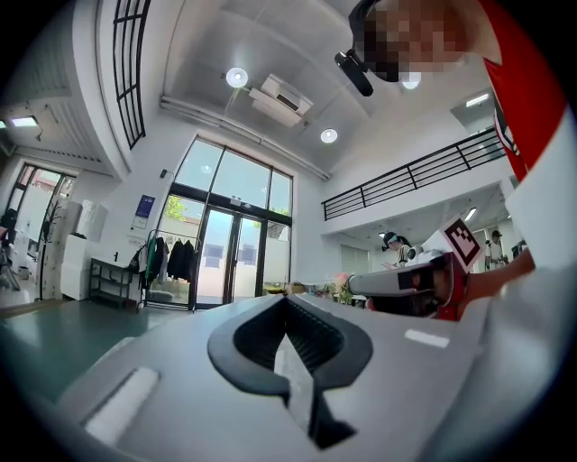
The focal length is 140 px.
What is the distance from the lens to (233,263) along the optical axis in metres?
3.106

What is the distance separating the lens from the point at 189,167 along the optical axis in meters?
2.868

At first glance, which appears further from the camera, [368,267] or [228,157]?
[368,267]

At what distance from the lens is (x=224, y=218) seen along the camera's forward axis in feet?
10.500

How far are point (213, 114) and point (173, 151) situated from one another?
4.727 ft

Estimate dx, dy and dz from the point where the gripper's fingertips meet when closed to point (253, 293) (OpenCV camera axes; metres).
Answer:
(-0.849, 1.599, 3.129)

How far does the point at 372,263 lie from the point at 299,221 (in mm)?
4905

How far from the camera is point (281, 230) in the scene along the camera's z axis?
4184 mm

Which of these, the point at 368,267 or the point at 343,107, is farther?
the point at 368,267

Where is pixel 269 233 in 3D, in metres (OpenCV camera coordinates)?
(-0.509, 0.117, 3.896)

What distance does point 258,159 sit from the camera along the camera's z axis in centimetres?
413.8

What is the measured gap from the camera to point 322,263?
4.541 metres

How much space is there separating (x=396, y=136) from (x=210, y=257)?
618.6cm

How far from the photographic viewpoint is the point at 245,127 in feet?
10.663

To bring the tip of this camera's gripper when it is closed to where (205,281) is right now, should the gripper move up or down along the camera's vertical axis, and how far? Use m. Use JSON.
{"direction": "down", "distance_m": 1.112}

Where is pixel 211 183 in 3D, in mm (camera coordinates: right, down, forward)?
(-1923, -1166, 3129)

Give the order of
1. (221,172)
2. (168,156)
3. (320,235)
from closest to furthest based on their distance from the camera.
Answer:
(168,156) < (221,172) < (320,235)

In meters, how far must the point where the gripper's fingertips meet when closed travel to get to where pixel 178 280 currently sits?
3.366

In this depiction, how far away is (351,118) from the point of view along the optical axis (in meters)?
3.739

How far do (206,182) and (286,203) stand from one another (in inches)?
99.87

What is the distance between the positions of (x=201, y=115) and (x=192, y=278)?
4.092 m

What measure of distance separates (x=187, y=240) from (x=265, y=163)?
339.1 centimetres

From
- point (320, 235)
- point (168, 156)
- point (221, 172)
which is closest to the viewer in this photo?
point (168, 156)

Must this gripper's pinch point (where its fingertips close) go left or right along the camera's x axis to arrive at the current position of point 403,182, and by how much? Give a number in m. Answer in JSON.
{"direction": "right", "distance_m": 3.141}

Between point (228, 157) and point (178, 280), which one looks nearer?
point (178, 280)

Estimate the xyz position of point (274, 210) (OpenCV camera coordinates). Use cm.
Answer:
(-37.9, -57.6, 417.9)

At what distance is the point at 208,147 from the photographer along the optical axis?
3286 millimetres
